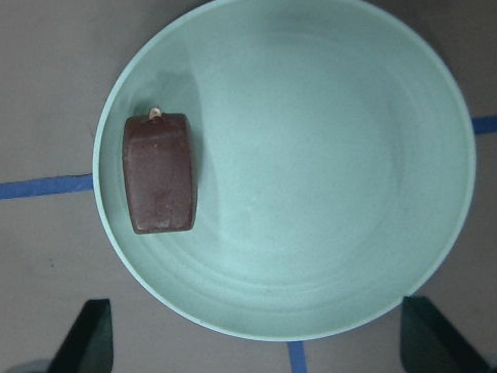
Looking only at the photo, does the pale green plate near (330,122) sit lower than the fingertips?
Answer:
No.
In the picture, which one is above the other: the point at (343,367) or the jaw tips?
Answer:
The jaw tips.
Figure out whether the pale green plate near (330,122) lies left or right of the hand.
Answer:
Right.
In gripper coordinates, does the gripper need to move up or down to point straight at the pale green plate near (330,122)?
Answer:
Up.
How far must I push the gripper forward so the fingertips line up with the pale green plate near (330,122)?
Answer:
About 10.6 cm.
